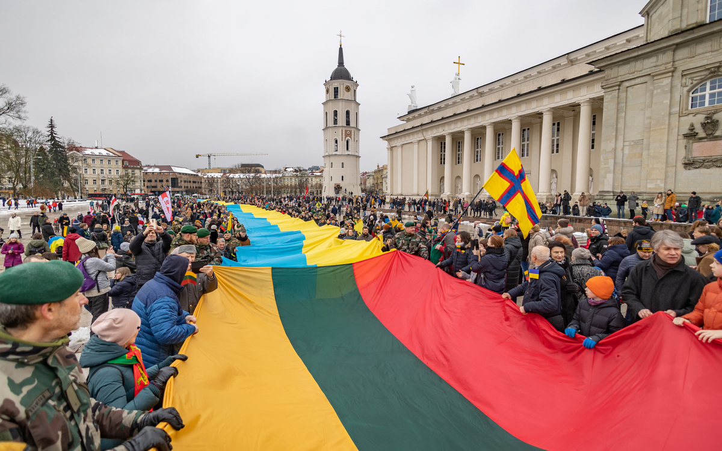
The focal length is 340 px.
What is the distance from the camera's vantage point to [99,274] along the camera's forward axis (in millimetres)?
5770

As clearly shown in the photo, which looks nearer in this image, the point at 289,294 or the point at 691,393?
the point at 691,393

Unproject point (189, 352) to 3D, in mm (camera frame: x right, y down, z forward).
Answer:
(-1682, 1244, 3369)

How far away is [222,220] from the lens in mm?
16781

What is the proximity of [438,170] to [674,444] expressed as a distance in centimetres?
4403

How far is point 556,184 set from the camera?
32.7 m

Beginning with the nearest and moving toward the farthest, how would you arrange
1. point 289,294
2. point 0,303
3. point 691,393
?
1. point 0,303
2. point 691,393
3. point 289,294

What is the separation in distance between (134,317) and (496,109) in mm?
37069

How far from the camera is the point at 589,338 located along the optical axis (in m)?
3.74

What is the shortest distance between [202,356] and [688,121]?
25513 millimetres

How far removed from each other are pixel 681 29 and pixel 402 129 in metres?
34.0

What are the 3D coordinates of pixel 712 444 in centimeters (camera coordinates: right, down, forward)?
(251, 156, 245)

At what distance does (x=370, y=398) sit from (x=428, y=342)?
59.2 inches

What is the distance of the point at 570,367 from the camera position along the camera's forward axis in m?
3.72

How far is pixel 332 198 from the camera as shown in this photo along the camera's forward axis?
176 feet

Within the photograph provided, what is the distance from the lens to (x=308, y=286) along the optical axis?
6.11m

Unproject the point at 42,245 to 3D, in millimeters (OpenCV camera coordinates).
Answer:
(-7189, 455, 7738)

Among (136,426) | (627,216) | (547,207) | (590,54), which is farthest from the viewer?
(590,54)

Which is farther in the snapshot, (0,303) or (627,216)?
(627,216)

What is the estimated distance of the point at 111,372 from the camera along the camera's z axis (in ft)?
7.54

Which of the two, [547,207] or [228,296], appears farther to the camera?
[547,207]

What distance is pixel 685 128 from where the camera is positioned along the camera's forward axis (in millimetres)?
18688

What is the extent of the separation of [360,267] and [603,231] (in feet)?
21.0
